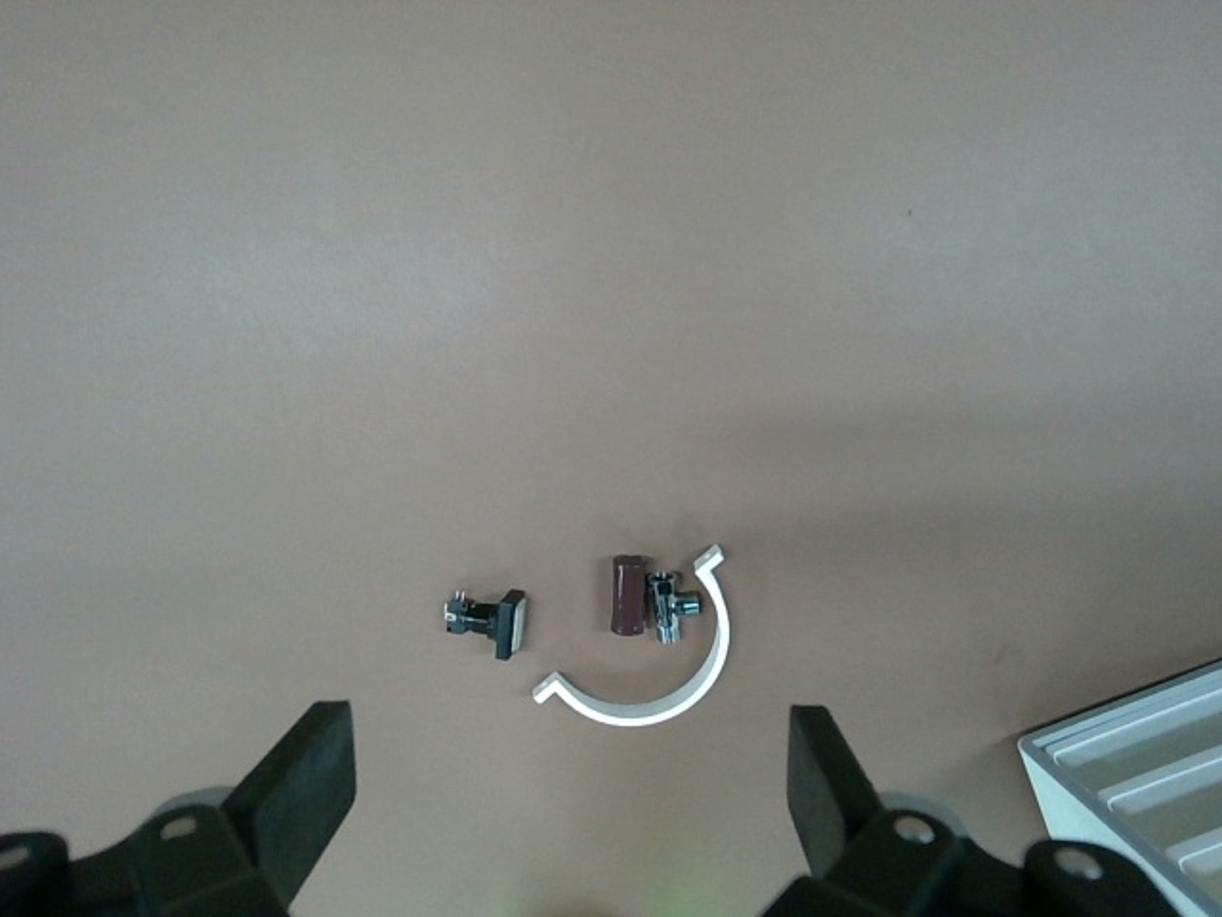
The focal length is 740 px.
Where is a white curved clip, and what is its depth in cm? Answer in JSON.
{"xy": [617, 715], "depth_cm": 62.4}
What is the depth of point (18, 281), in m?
0.57
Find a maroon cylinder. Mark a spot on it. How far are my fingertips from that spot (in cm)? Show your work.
Where the fingertips would meet: at (570, 746), depth ≈ 16.4 cm
Maroon cylinder: at (631, 564), depth ≈ 60.0 cm
Forward = object depth − fingertip depth = 60.0 − 16.4 = 43.6 cm
Right of the fingertips ≈ 2.2 cm
Down from the fingertips ≈ 1.7 cm
Straight-line distance = √(forward² + right² + down²) = √(43.6² + 2.2² + 1.7²) = 43.7 cm
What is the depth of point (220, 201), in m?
0.56
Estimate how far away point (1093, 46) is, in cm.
55.9
